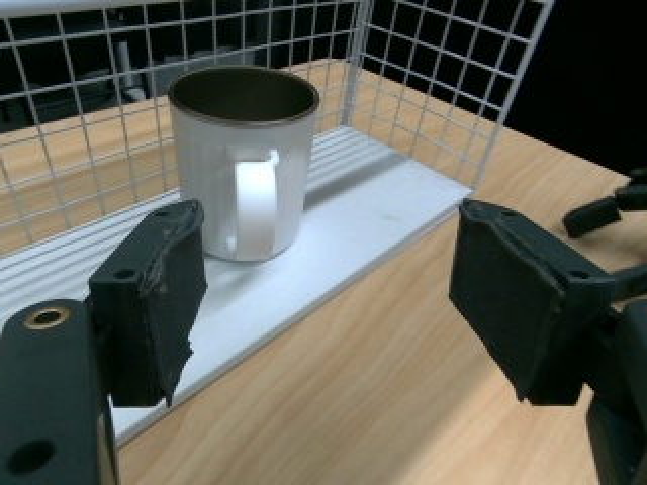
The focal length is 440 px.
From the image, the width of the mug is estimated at 7.7 cm.
